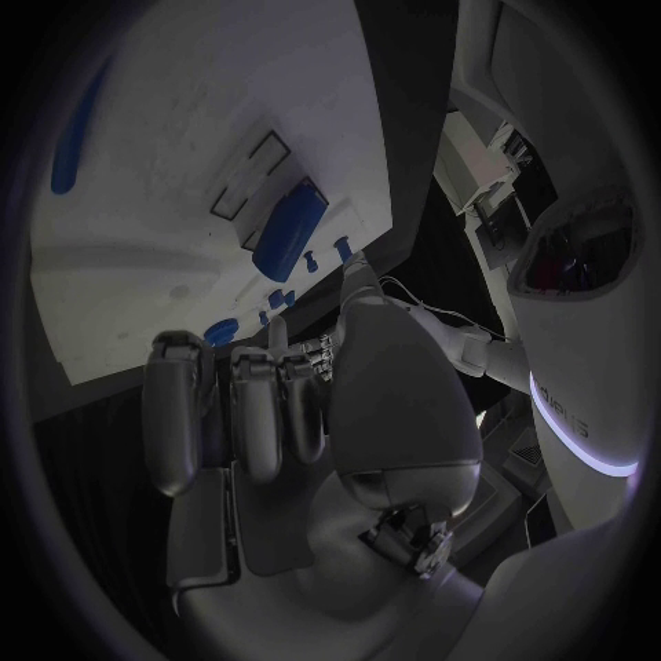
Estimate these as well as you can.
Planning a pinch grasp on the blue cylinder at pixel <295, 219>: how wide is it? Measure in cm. about 3 cm
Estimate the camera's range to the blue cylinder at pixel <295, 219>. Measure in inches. about 5 in
